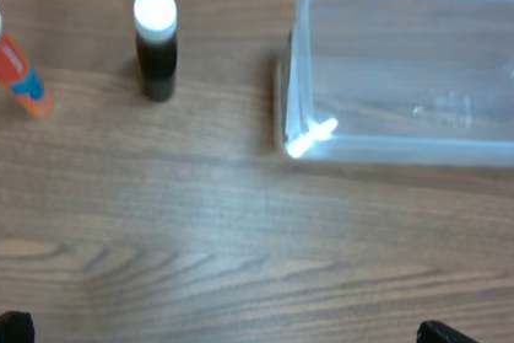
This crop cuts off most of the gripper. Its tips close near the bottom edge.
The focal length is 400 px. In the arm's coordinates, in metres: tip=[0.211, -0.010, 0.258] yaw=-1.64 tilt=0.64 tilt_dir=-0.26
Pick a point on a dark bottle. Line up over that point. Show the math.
Dark bottle: pixel (153, 5)
Spot straight below the gripper: (178, 279)
Error right in the picture ≈ -0.025 m
Error up in the picture ≈ 0.191 m
Picture right, in the arm's axes = (cos(yaw), sin(yaw)) = (cos(-1.64), sin(-1.64)) = (-0.069, -0.998)
Picture up, in the arm's axes = (-sin(yaw), cos(yaw)) = (0.998, -0.069)
Move = error right × picture right + error up × picture up = -0.025 × (-0.069, -0.998) + 0.191 × (0.998, -0.069) = (0.192, 0.012) m
Goal = tip + move = (0.211, -0.010) + (0.192, 0.012) = (0.403, 0.002) m
Distance to move = √(0.192² + 0.012²) = 0.192 m
Lined up before moving (within 0.02 m)? 0.192 ≥ 0.02, so no
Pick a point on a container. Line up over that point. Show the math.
Container: pixel (432, 75)
Spot straight below the gripper: (178, 279)
Error right in the picture ≈ 0.266 m
Error up in the picture ≈ 0.214 m
Picture right, in the arm's axes = (cos(yaw), sin(yaw)) = (cos(-1.64), sin(-1.64)) = (-0.069, -0.998)
Picture up, in the arm's axes = (-sin(yaw), cos(yaw)) = (0.998, -0.069)
Move = error right × picture right + error up × picture up = 0.266 × (-0.069, -0.998) + 0.214 × (0.998, -0.069) = (0.195, -0.280) m
Goal = tip + move = (0.211, -0.010) + (0.195, -0.280) = (0.406, -0.290) m
Distance to move = √(0.195² + (-0.280)²) = 0.341 m
Lined up before moving (within 0.02 m)? 0.341 ≥ 0.02, so no
